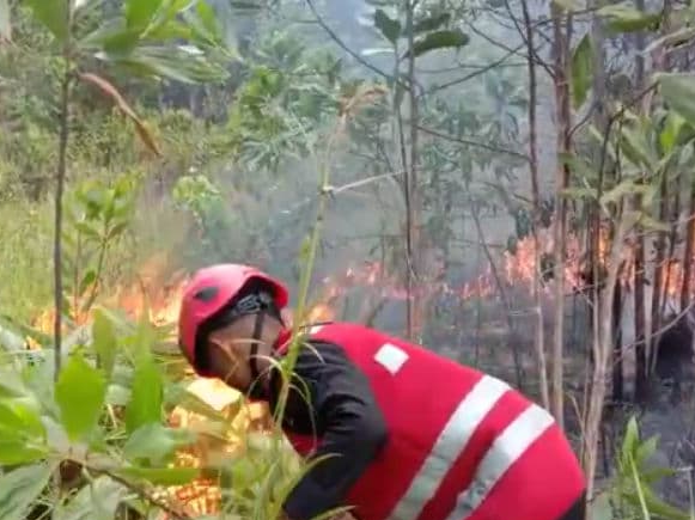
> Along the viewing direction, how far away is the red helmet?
13ft.
